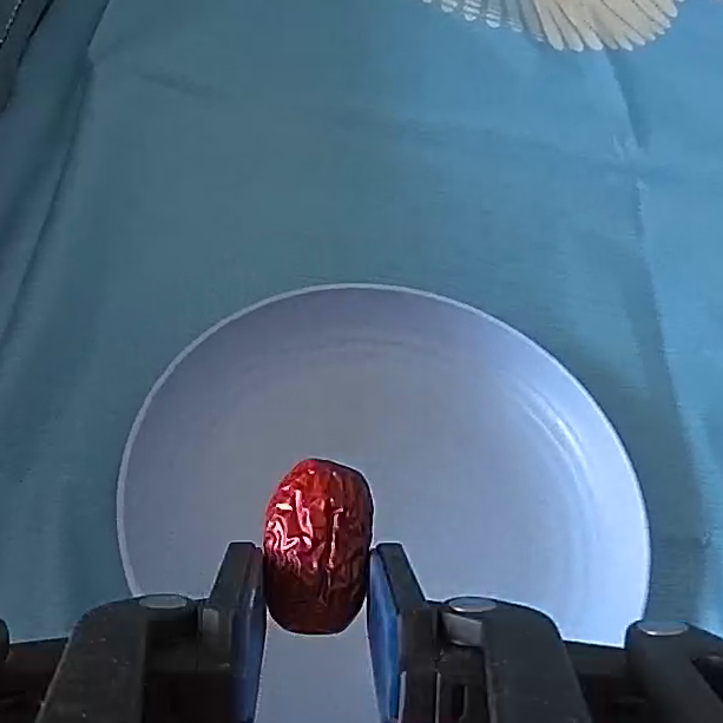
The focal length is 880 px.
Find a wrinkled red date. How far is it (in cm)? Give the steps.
Pixel: (316, 534)
Opposite edges: (309, 634), (322, 460)
Size in the image = √((322 − 309)² + (634 − 460)²) = 174 px
Physical size ≈ 2.9 cm
Distance = focal length × physical size / size in the image = 880 × 2.9 / 174 = 14.7 cm
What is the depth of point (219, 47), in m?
0.467
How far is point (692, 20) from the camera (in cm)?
57.1
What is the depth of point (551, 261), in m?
0.426
